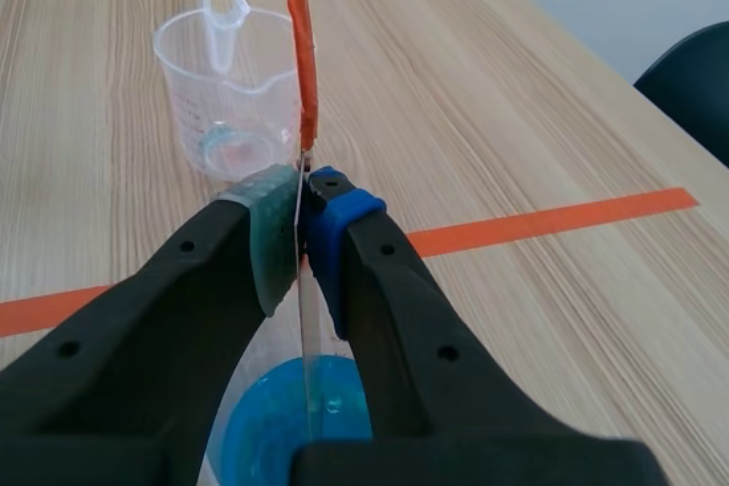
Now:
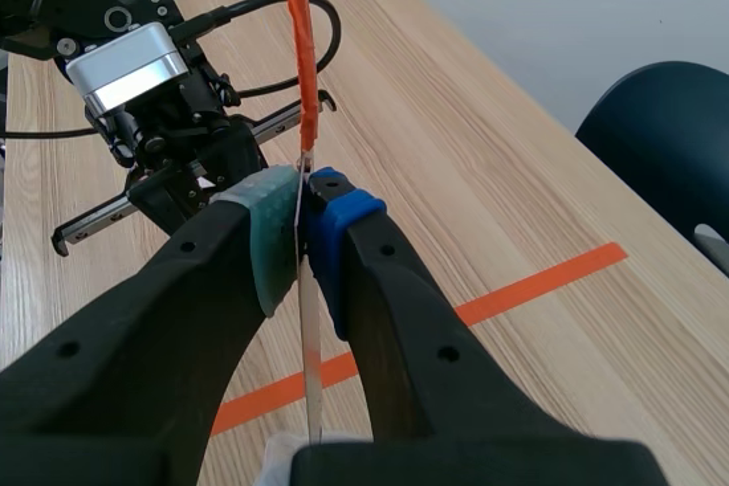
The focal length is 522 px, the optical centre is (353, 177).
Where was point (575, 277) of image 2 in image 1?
[639, 213]
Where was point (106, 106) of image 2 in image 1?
out of view
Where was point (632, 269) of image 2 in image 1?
[707, 220]
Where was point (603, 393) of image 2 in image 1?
[679, 340]
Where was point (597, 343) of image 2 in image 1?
[668, 285]
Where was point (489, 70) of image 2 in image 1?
[538, 14]
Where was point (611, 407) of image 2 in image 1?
[690, 357]
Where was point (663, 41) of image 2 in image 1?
hidden
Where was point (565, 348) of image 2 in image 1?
[629, 284]
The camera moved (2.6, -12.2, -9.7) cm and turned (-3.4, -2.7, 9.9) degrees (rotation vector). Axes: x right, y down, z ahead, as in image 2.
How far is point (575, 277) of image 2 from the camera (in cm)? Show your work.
Same point in image 1: (639, 213)
Lens distortion: small
Corrected for the turn = (639, 213) rotated by (3.4, 2.7, -9.9) degrees = (671, 129)
Parallax in y = 129 - 277 = -148 px
Pixels from centre = 129 - 177 = -48 px
Depth = (focal length * move down - pixels from centre * move ahead) / parallax = (522 * (-12.2) - (-48) * (-9.7)) / (-148) = (-6368.4 - 465.6) / (-148) = -6834 / (-148) = 46.2 cm
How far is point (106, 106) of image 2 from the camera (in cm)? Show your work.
Same point in image 1: out of view, so can't triangulate
Depth: about 20.2 cm
